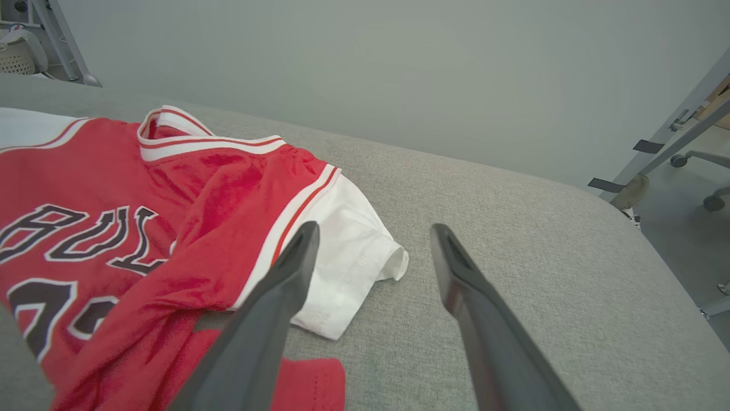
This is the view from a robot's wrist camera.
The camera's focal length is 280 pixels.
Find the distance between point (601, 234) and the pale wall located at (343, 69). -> 432 millimetres
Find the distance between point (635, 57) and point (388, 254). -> 496 millimetres
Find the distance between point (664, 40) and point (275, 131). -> 550 millimetres
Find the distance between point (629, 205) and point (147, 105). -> 939 millimetres
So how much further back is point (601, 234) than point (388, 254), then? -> 111 millimetres
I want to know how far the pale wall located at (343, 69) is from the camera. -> 475 millimetres
